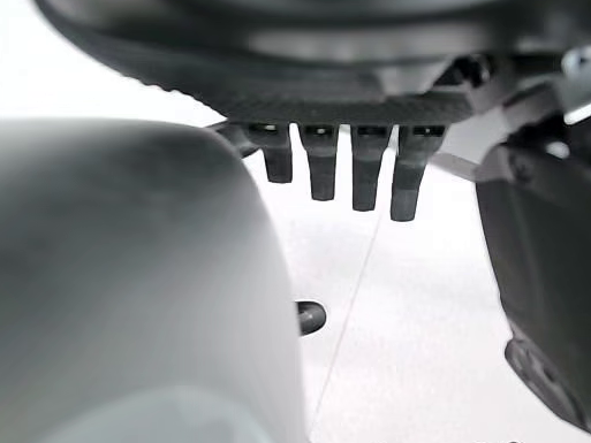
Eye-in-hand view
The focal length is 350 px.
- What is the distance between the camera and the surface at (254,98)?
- The camera is 6.9 cm from the surface at (254,98).
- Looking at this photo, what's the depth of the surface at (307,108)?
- Close to 7.3 cm.
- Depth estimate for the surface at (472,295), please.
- Depth: 67.3 cm.
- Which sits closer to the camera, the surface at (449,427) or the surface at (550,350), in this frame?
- That's the surface at (550,350).
